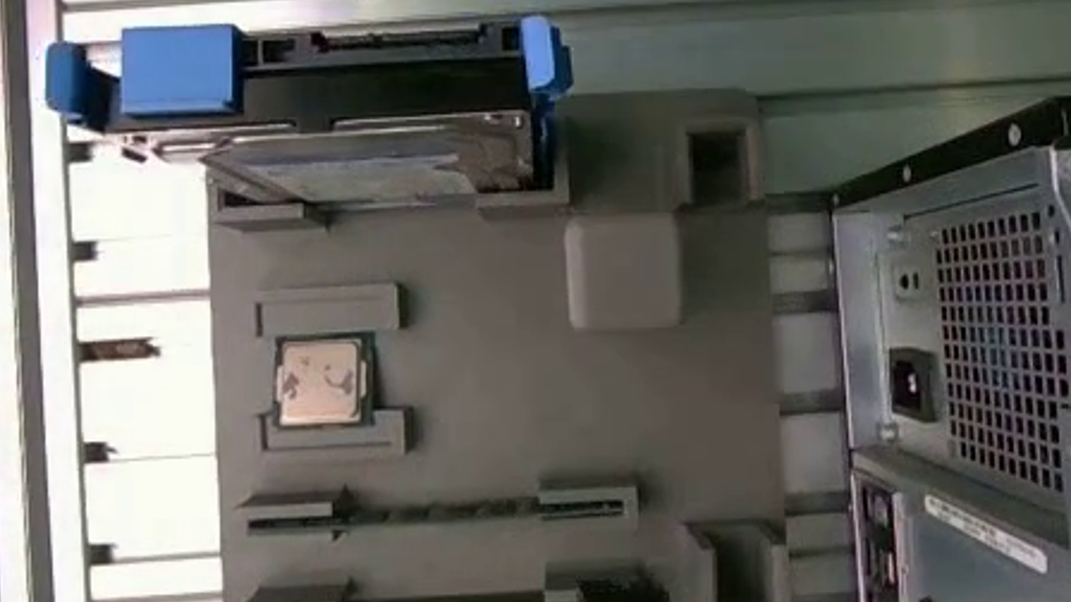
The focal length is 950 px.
- Width of the processor chip at (323, 371) please.
1. 0.055 metres
2. 0.033 metres
3. 0.093 metres
- 2.
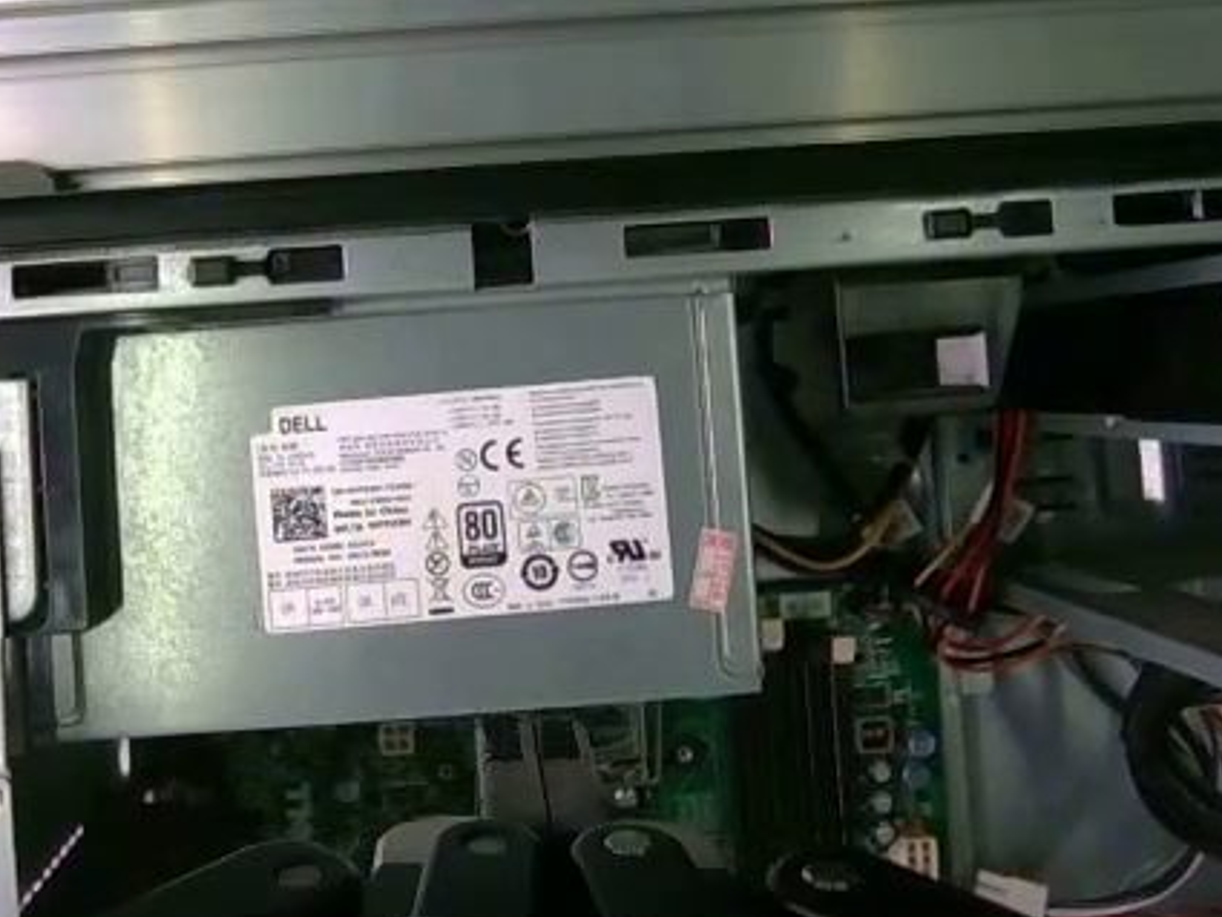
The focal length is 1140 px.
- Width of the label at (487, 501) please.
1. 0.042 metres
2. 0.021 metres
3. 0.084 metres
4. 0.010 metres
- 1.
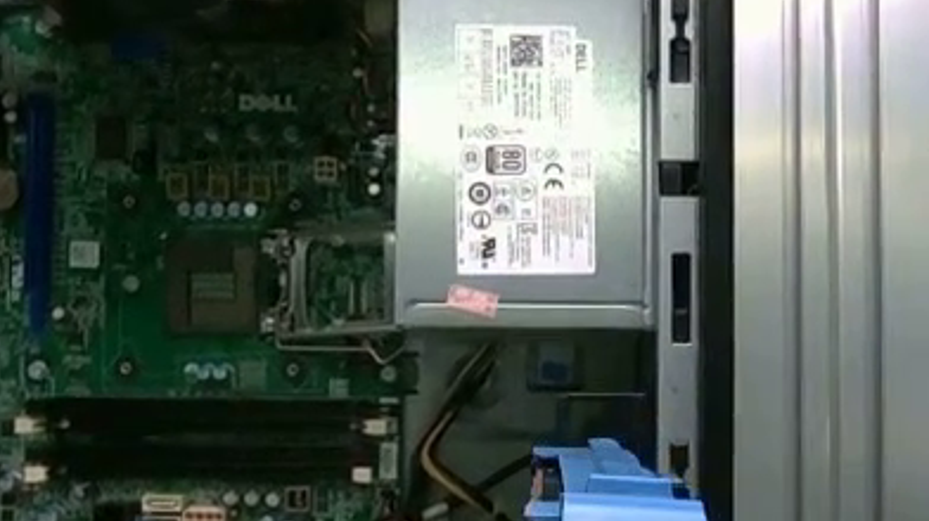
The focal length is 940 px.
- Width of the white sticker at (522, 74) please.
1. 0.161 metres
2. 0.042 metres
3. 0.082 metres
- 2.
